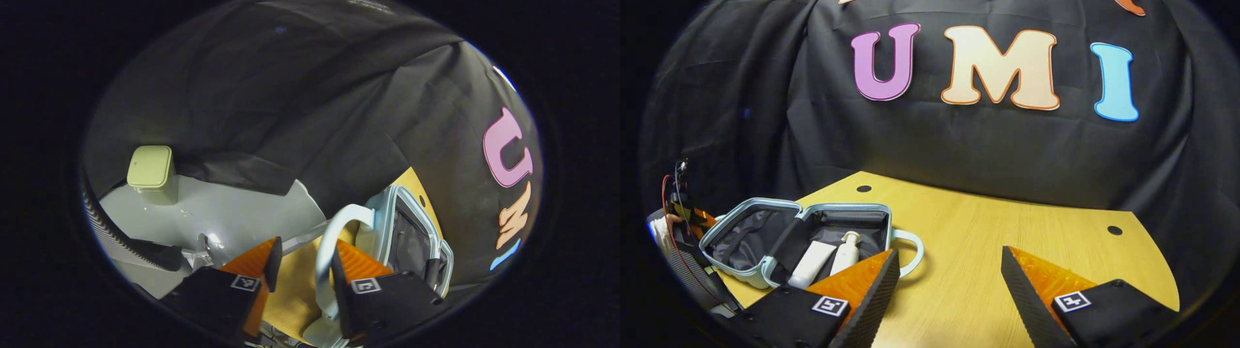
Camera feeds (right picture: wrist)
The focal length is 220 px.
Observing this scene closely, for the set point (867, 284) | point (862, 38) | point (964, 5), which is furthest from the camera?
point (862, 38)

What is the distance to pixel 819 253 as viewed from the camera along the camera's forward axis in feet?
1.208

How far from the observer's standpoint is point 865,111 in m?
0.701

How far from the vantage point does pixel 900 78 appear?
1.989 feet

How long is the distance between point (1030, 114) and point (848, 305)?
624mm

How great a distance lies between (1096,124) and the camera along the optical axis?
46.0cm

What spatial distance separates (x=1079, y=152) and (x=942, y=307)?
0.593 m

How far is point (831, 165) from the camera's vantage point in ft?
2.795

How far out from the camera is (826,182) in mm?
888

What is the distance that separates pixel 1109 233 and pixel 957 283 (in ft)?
1.564

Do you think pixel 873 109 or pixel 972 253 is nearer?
pixel 972 253

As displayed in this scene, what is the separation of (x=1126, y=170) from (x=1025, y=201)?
386 mm

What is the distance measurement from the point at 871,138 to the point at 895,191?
236 mm

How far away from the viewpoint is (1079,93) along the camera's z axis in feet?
1.495

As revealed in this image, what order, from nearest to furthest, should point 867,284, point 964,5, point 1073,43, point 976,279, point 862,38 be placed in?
1. point 867,284
2. point 976,279
3. point 1073,43
4. point 964,5
5. point 862,38

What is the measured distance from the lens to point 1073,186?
55.0cm

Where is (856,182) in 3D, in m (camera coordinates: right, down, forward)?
(-0.289, 0.037, 0.771)

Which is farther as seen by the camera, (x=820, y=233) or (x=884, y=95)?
(x=884, y=95)

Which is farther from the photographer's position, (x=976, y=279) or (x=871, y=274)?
(x=976, y=279)

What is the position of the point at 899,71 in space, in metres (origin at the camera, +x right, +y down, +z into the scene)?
(-0.108, -0.377, 0.599)

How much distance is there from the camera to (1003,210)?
602 mm

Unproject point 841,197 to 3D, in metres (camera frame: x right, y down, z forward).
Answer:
(-0.303, 0.091, 0.661)

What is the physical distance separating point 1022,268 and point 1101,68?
70.9 cm
